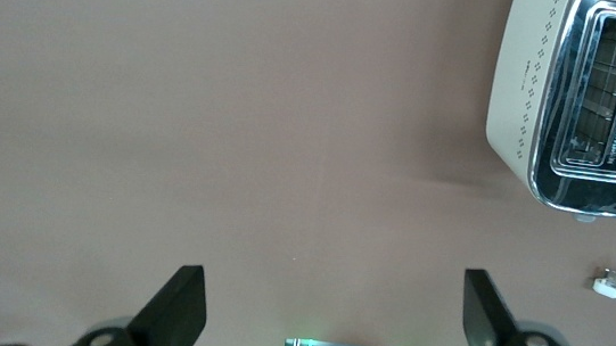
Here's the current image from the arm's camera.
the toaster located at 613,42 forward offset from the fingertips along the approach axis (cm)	27.4
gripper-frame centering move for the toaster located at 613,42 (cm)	right by 25.3, up by 10.2
